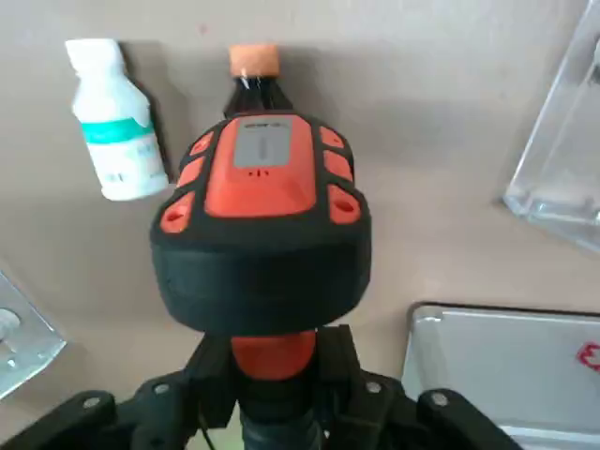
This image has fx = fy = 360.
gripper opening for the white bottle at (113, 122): 4.2 cm.
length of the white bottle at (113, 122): 9.8 cm.
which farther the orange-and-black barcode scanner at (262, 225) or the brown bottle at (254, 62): The brown bottle.
